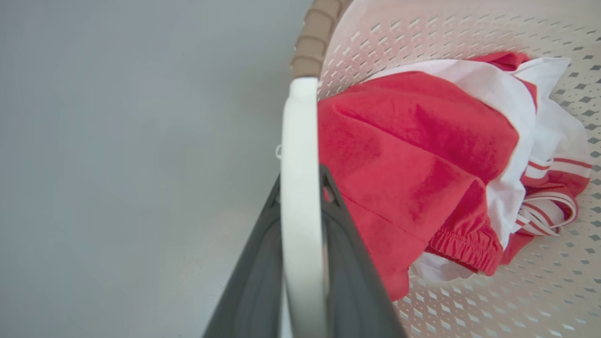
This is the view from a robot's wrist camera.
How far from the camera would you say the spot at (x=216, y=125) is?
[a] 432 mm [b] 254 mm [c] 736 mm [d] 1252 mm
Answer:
[b]
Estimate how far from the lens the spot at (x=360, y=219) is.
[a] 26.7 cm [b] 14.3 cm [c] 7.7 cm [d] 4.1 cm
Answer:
[b]
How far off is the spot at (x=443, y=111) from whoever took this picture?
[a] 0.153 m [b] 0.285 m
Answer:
[a]
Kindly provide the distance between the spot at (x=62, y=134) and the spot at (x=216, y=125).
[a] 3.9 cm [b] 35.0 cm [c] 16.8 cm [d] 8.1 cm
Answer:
[c]
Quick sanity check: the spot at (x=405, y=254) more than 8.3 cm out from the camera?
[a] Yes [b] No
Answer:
[a]
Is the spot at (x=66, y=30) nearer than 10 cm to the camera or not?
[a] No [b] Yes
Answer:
[a]
